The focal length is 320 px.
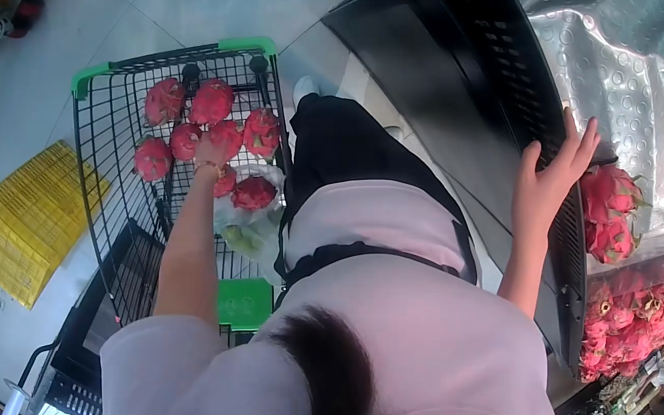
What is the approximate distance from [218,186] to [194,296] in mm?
501

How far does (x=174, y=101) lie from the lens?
23.68 inches

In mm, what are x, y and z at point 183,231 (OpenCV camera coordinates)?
(-194, 29, 381)

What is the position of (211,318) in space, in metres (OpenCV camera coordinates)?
(-0.123, 0.113, 0.293)

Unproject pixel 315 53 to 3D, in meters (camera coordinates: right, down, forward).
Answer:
(-0.047, -0.560, 1.050)

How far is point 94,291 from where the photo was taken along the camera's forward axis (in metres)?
0.86

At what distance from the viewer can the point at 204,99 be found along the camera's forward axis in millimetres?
603

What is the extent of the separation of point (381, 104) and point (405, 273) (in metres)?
1.08

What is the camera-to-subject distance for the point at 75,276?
1.37 metres

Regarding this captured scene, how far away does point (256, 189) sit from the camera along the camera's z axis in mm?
785

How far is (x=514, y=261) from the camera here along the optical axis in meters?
0.32

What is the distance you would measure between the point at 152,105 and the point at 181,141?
11.0 centimetres

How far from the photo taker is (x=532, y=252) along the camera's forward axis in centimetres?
30.6

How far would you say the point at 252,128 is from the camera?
670 mm

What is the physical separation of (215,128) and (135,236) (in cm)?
64.4

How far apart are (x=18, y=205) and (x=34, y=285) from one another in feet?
0.93

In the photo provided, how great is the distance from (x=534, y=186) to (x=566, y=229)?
1.040ft

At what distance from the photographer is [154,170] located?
63.1 centimetres
